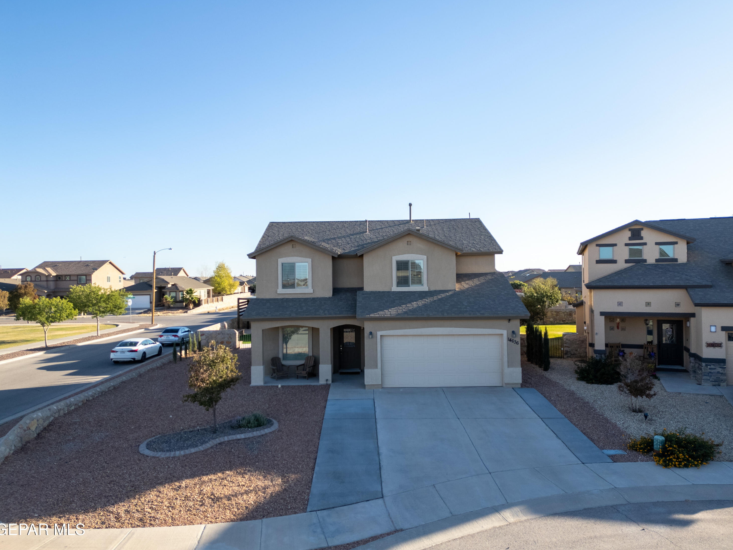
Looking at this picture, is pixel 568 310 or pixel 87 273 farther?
pixel 87 273

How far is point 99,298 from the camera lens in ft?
114

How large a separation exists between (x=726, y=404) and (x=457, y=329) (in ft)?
29.5

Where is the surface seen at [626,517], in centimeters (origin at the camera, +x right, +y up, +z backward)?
(461, -429, -743)

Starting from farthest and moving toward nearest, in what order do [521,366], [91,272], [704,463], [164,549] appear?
[91,272], [521,366], [704,463], [164,549]

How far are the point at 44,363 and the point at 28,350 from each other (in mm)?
5640

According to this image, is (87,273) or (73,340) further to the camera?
(87,273)

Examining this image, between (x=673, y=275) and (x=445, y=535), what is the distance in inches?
668

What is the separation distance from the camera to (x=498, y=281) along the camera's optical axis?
730 inches

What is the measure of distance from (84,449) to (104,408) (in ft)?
12.3

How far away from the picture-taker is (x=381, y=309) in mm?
16468

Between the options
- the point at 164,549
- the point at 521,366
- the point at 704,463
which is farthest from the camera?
the point at 521,366

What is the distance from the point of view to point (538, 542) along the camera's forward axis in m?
6.74

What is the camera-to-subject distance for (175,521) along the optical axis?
7.29 m

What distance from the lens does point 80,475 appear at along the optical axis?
8.95 m

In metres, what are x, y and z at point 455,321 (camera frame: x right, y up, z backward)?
(3.44, -1.80, -16.29)

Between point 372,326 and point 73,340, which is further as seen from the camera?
point 73,340

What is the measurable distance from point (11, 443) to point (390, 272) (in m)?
12.9

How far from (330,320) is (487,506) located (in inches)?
399

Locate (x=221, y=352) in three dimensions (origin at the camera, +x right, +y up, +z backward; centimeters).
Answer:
(-395, -212, -1146)

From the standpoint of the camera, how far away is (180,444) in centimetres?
1058

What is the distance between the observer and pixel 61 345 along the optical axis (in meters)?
29.2

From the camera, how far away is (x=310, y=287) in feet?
59.0
